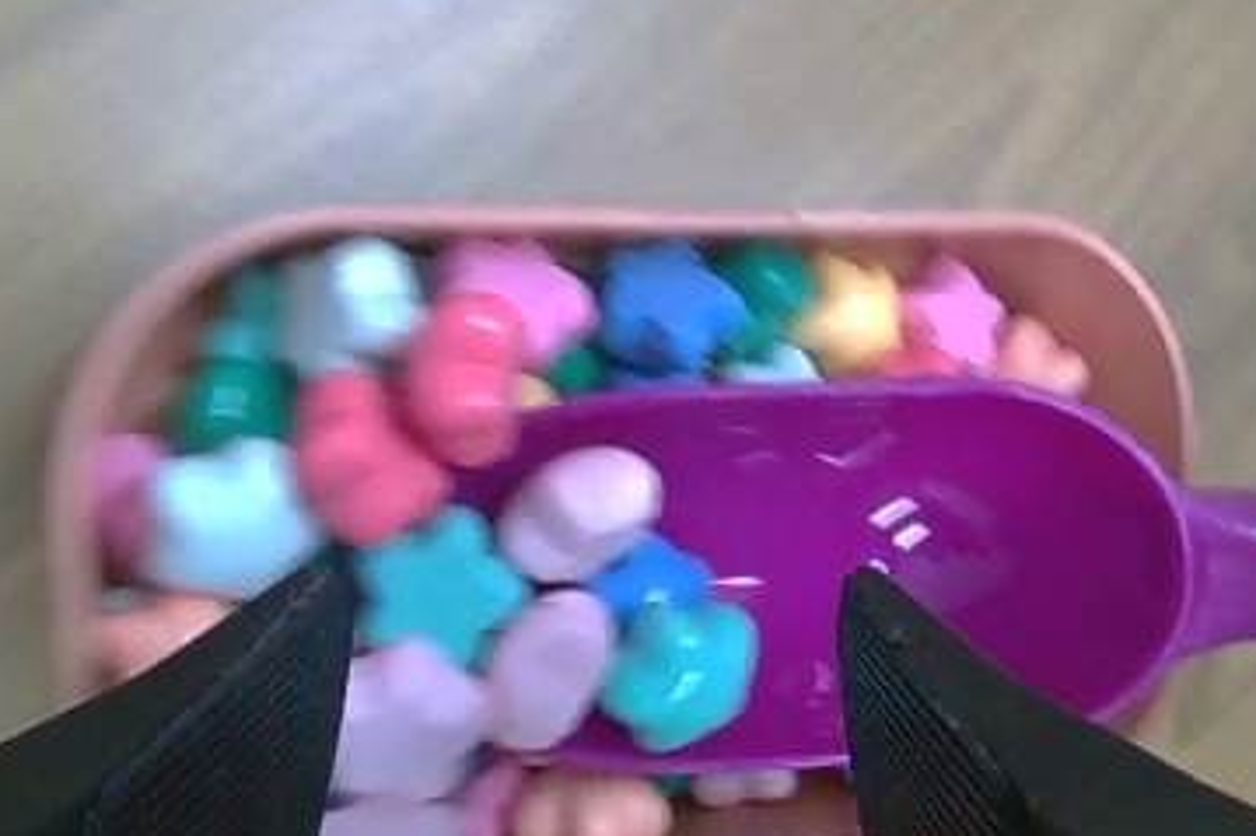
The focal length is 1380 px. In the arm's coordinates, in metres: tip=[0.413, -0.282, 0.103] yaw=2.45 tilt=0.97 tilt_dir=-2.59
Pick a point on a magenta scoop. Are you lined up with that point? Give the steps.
Magenta scoop: pixel (1019, 512)
Spot straight below the gripper: (471, 568)
Error right in the picture ~ 0.082 m
Error up in the picture ~ 0.007 m
Picture right, in the arm's axes = (cos(yaw), sin(yaw)) = (cos(2.45), sin(2.45)) = (-0.770, 0.638)
Picture up, in the arm's axes = (-sin(yaw), cos(yaw)) = (-0.638, -0.770)
Move = error right * picture right + error up * picture up = 0.082 * (-0.770, 0.638) + 0.007 * (-0.638, -0.770) = (-0.068, 0.047) m
New position = tip + move = (0.413, -0.282) + (-0.068, 0.047) = (0.345, -0.235) m
Distance to move = sqrt((-0.068)**2 + 0.047**2) = 0.083 m
Lined up (within 0.02 m)? 0.083 >= 0.02, so no
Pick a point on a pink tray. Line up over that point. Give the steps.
Pink tray: pixel (1058, 274)
Spot straight below the gripper: (471, 568)
Error right in the picture ~ 0.117 m
Error up in the picture ~ 0.048 m
Picture right, in the arm's axes = (cos(yaw), sin(yaw)) = (cos(2.45), sin(2.45)) = (-0.770, 0.638)
Picture up, in the arm's axes = (-sin(yaw), cos(yaw)) = (-0.638, -0.770)
Move = error right * picture right + error up * picture up = 0.117 * (-0.770, 0.638) + 0.048 * (-0.638, -0.770) = (-0.121, 0.038) m
New position = tip + move = (0.413, -0.282) + (-0.121, 0.038) = (0.292, -0.244) m
Distance to move = sqrt((-0.121)**2 + 0.038**2) = 0.127 m
Lined up before the move (within 0.02 m)? 0.127 >= 0.02, so no
